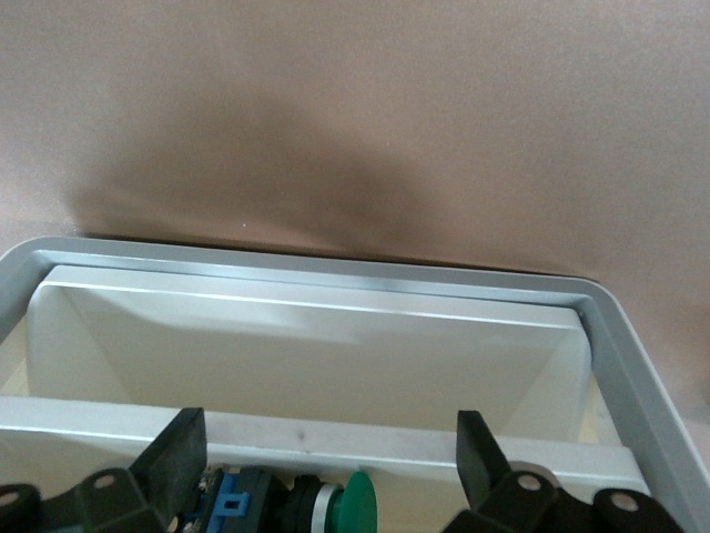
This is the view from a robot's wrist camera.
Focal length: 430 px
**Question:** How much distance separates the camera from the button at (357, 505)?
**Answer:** 13.7 centimetres

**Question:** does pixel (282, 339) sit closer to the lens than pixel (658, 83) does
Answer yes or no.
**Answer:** no

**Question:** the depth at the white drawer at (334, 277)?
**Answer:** 19.7 centimetres

